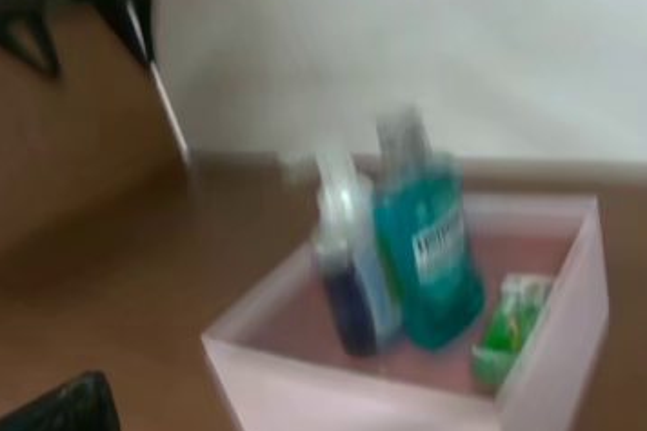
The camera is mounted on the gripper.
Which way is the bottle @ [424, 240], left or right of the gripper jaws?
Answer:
Right
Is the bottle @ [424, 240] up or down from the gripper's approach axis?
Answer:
Down
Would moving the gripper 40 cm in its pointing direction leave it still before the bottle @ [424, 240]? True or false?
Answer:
False
